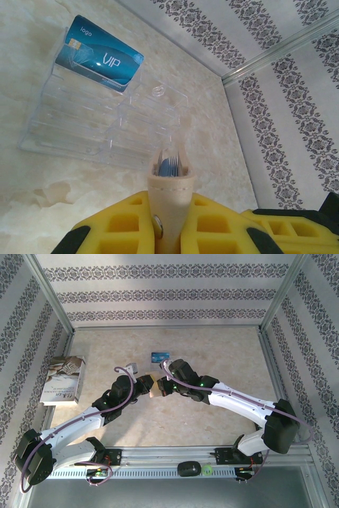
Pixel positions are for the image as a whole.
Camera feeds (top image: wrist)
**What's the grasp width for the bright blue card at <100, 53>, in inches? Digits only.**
2.2

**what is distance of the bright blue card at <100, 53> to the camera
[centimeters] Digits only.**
23.5

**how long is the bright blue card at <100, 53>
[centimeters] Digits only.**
8.7

